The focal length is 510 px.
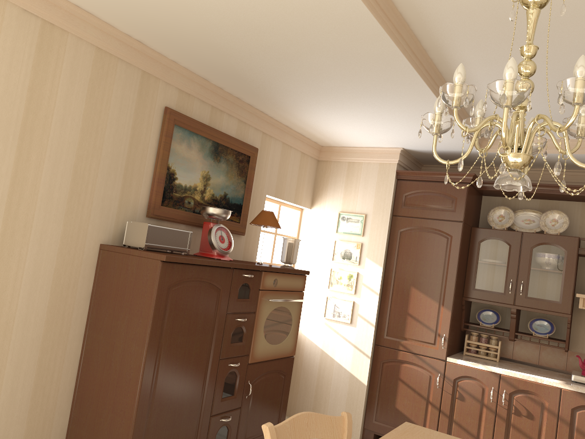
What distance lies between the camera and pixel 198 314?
282 cm

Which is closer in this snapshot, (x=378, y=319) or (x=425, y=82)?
(x=425, y=82)

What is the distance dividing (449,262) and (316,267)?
120cm

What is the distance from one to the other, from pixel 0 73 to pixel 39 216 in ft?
2.23

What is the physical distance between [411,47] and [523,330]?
113 inches

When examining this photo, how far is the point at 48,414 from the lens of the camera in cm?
262

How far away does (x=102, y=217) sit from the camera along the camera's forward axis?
2.80 m

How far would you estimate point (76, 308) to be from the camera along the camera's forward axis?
2709 mm

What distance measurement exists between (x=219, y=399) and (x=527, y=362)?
8.78 ft

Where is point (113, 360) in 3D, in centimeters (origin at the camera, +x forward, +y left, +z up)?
(262, 92, -73)

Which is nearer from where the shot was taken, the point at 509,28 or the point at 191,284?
the point at 509,28

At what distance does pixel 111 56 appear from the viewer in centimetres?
275

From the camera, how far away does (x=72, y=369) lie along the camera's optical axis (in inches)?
107

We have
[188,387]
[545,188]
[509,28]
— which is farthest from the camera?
[545,188]

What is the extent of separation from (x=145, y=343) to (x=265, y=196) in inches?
73.1

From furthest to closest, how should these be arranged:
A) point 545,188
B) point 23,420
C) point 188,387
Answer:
point 545,188
point 188,387
point 23,420

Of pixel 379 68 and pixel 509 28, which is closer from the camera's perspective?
pixel 509 28

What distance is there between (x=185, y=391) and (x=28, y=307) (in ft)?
3.03

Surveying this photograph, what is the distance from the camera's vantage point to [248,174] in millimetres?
3848

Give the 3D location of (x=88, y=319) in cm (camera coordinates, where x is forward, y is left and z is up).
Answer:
(276, 111, -55)

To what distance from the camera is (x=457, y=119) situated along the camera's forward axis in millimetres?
1367

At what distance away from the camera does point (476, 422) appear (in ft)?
12.6

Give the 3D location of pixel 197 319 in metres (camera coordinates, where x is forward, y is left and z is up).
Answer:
(2.82, 0.53, -0.56)
